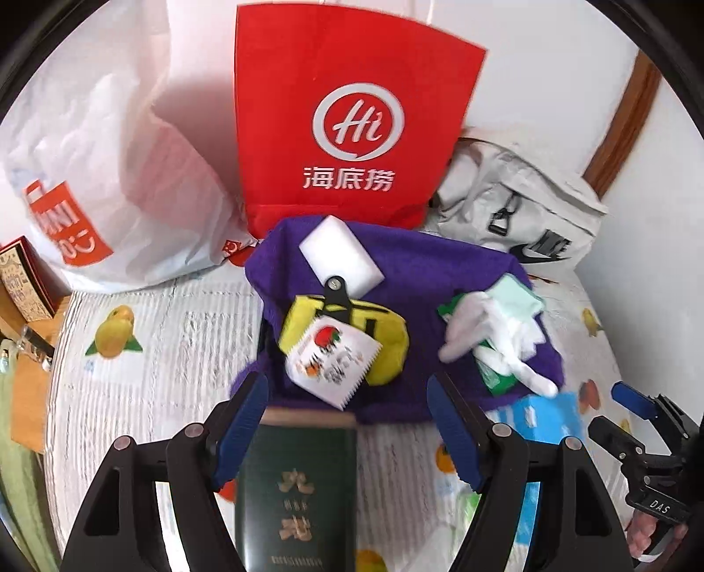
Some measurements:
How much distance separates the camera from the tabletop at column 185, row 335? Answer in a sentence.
The tabletop at column 185, row 335 lies at roughly 23.6 cm from the camera.
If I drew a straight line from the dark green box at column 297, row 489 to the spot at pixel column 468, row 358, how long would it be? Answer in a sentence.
Taking depth into account, the dark green box at column 297, row 489 and the spot at pixel column 468, row 358 are 22.1 cm apart.
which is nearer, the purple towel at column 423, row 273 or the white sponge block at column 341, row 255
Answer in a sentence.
Depth-wise, of the purple towel at column 423, row 273 and the white sponge block at column 341, row 255, the nearer is the white sponge block.
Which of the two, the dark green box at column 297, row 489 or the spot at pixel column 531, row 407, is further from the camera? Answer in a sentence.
Of the dark green box at column 297, row 489 and the spot at pixel column 531, row 407, the one farther from the camera is the spot at pixel column 531, row 407.
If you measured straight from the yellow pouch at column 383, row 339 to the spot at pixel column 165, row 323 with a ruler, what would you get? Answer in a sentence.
Measured in 3D, the distance from the yellow pouch at column 383, row 339 to the spot at pixel column 165, row 323 is 22.4 cm.
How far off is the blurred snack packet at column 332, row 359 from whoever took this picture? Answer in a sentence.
The blurred snack packet at column 332, row 359 sits 21.3 cm from the camera.
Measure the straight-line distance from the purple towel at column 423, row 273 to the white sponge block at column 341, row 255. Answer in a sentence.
Measured point to point, the purple towel at column 423, row 273 and the white sponge block at column 341, row 255 are 12.4 cm apart.
